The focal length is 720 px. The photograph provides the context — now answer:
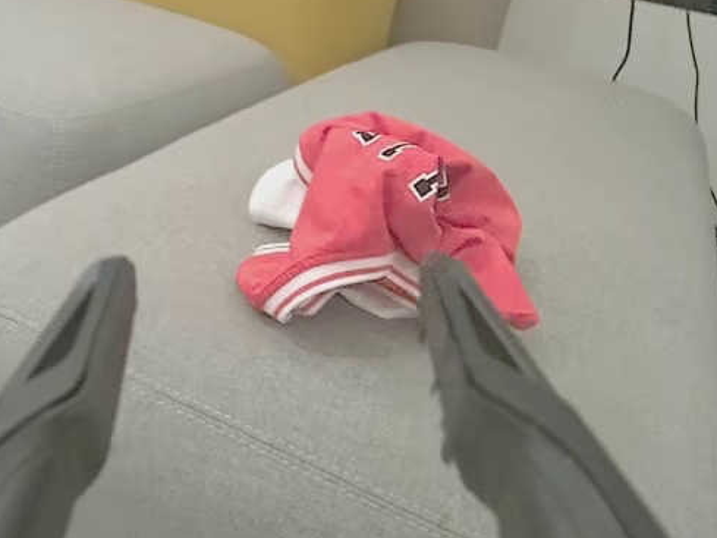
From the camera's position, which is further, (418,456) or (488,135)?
(488,135)

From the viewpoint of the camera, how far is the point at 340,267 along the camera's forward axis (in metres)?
0.431

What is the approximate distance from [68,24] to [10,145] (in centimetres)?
29.6

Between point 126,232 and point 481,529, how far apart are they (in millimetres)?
311

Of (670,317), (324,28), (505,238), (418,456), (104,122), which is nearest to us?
(418,456)

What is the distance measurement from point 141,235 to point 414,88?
0.572m

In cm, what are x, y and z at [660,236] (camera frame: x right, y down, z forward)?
(28.1, -3.2, 70.0)

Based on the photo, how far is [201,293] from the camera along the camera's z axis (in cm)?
47.4

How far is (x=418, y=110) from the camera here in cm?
89.2

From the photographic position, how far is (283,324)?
1.509 ft

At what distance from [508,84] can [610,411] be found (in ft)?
2.498

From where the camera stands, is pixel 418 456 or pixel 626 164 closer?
pixel 418 456

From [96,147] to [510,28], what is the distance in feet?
3.530

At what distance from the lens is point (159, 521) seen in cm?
42.8

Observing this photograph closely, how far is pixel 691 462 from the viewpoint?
1.490ft

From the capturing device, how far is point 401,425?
1.375 feet

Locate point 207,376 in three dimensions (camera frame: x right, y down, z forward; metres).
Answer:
(-0.091, 0.063, 0.431)

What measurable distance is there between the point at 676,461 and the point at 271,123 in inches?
19.13

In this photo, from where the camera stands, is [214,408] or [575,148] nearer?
[214,408]

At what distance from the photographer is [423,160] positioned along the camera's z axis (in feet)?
1.365

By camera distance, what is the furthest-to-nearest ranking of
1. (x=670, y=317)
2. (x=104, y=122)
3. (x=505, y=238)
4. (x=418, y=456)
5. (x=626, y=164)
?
(x=626, y=164) → (x=104, y=122) → (x=670, y=317) → (x=505, y=238) → (x=418, y=456)

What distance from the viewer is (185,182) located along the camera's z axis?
0.594m

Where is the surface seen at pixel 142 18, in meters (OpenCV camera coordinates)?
(-0.335, -0.389, 1.060)
